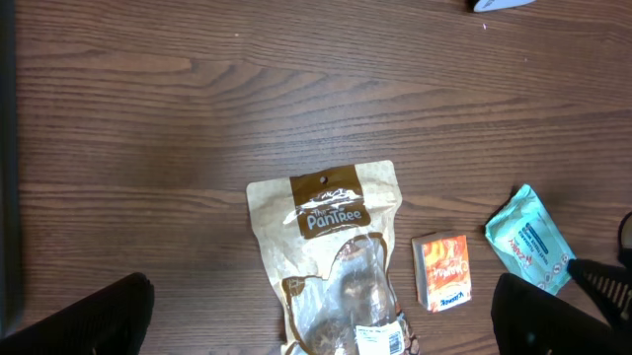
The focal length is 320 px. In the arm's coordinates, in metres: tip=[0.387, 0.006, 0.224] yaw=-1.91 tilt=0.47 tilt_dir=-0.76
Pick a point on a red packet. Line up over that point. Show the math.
Red packet: pixel (439, 249)
Spot straight below the gripper: (269, 205)
Error right in the image ≈ 0.174 m
Error up in the image ≈ -0.047 m
Image right, in the arm's axes = (cos(yaw), sin(yaw)) = (cos(-1.91), sin(-1.91)) = (-0.333, -0.943)
Image up, in the arm's axes = (-sin(yaw), cos(yaw)) = (0.943, -0.333)
Move = error right × image right + error up × image up = 0.174 × (-0.333, -0.943) + (-0.047) × (0.943, -0.333) = (-0.102, -0.148) m
New position = tip + move = (0.387, 0.006) + (-0.102, -0.148) = (0.285, -0.142) m
Distance to move = √((-0.102)² + (-0.148)²) = 0.180 m
Lined up before the move (within 0.02 m)? 0.180 ≥ 0.02, so no
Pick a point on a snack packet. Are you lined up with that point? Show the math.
Snack packet: pixel (529, 246)
Spot straight below the gripper: (269, 205)
Error right in the image ≈ 0.287 m
Error up in the image ≈ -0.048 m
Image right, in the arm's axes = (cos(yaw), sin(yaw)) = (cos(-1.91), sin(-1.91)) = (-0.333, -0.943)
Image up, in the arm's axes = (-sin(yaw), cos(yaw)) = (0.943, -0.333)
Move = error right × image right + error up × image up = 0.287 × (-0.333, -0.943) + (-0.048) × (0.943, -0.333) = (-0.141, -0.255) m
New position = tip + move = (0.387, 0.006) + (-0.141, -0.255) = (0.246, -0.249) m
Distance to move = √((-0.141)² + (-0.255)²) = 0.291 m
Lined up (within 0.02 m)? 0.291 ≥ 0.02, so no
